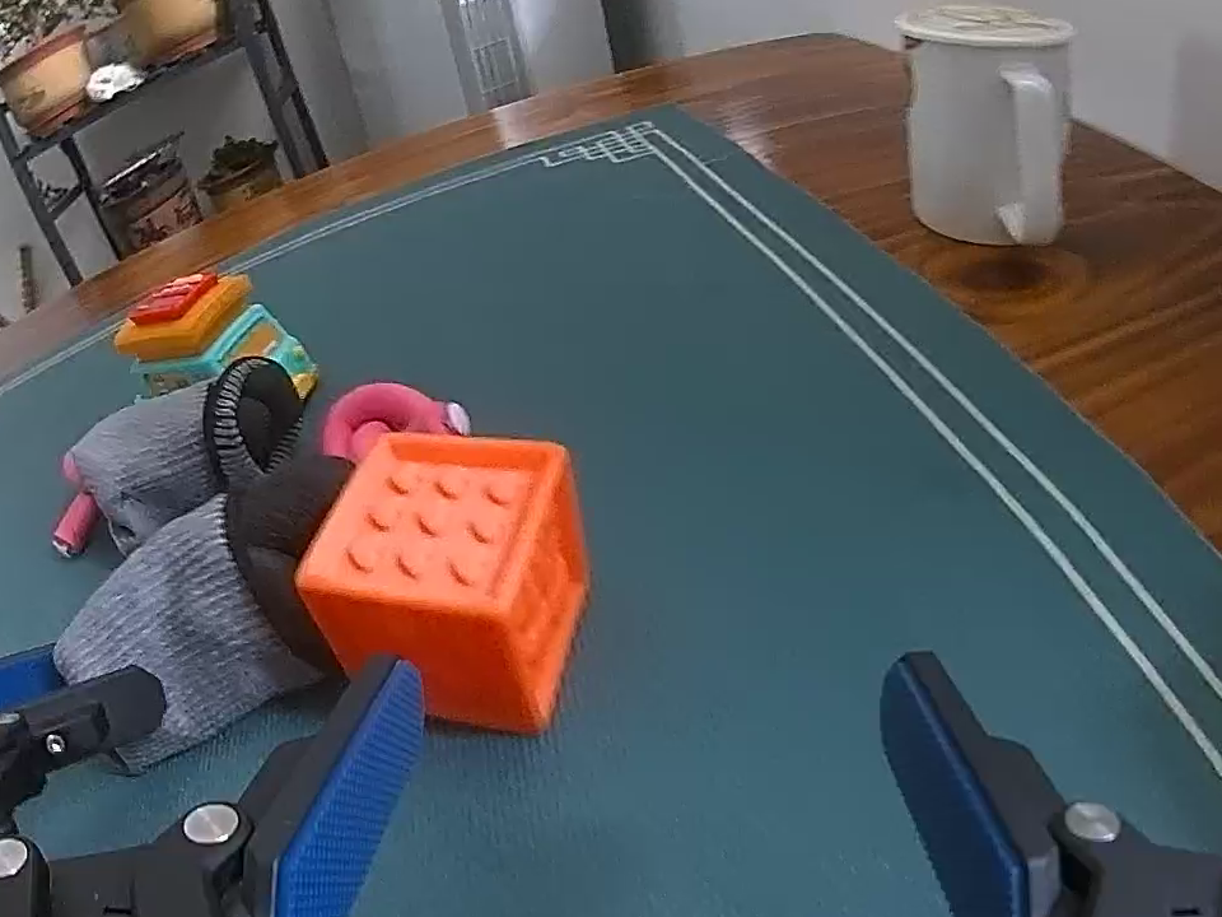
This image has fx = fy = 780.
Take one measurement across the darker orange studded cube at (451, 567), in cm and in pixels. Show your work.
Actual size: about 6.9 cm
Opposite edges: (318, 530), (582, 604)
Size in the image = sqrt((582 - 318)^2 + (604 - 530)^2) = 274 px
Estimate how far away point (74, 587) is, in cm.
26.5
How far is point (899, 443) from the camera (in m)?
0.24
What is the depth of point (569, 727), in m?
0.19
